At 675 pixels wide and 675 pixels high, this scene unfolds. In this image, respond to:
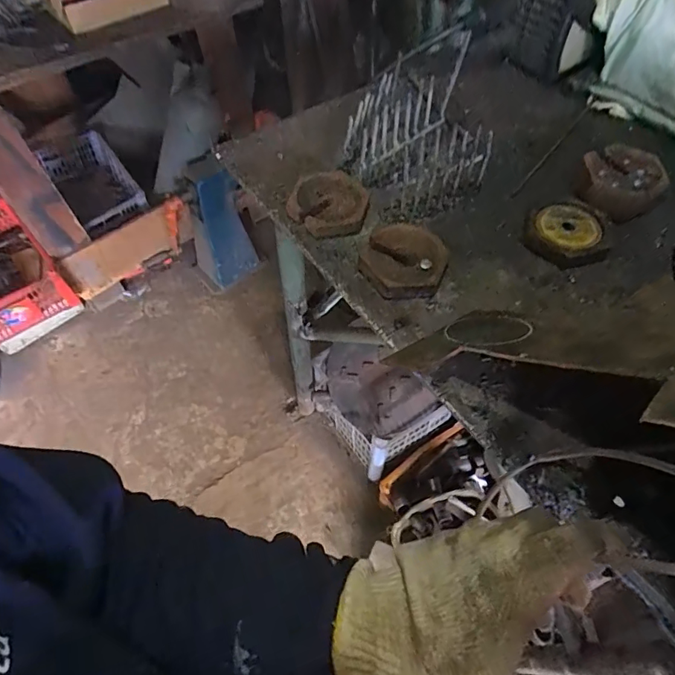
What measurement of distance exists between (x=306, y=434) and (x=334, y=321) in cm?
52.1

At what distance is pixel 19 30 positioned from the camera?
111.6 centimetres

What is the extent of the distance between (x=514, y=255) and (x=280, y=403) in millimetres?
986

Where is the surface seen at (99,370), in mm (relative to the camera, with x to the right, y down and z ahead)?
(-767, 106, 1516)

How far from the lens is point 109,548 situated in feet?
0.861

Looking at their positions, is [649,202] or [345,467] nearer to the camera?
[649,202]

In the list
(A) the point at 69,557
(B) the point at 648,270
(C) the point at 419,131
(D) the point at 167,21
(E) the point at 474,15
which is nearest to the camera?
(A) the point at 69,557

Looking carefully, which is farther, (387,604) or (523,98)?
(523,98)

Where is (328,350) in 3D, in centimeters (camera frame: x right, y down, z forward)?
(-2.5, 3.4, 124.7)

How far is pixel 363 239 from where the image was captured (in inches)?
24.43

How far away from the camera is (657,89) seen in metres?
0.704

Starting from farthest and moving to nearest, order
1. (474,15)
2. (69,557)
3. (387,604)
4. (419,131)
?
(474,15), (419,131), (387,604), (69,557)

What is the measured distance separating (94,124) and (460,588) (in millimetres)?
2373

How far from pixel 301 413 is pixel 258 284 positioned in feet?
1.806

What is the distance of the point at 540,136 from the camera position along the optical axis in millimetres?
739

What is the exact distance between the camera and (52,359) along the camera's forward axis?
1559 mm

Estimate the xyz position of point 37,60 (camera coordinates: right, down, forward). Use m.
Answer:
(-0.777, -0.719, 1.218)

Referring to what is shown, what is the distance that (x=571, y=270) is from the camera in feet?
1.956

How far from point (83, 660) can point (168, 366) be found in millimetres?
1396

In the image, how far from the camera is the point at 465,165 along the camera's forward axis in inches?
24.54

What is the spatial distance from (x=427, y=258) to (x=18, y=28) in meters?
1.182

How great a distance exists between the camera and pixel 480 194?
67.5cm

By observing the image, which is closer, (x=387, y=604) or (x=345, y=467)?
(x=387, y=604)
